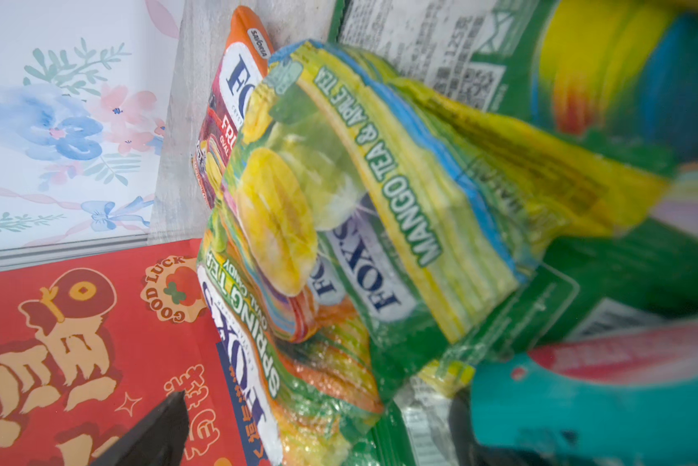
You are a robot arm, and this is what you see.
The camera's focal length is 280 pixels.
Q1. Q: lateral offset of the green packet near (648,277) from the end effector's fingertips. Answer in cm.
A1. Right: 6.5 cm.

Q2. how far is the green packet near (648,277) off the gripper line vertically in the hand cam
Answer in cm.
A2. Up: 5.9 cm.

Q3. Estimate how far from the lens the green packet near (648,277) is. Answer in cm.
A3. About 5.4 cm.

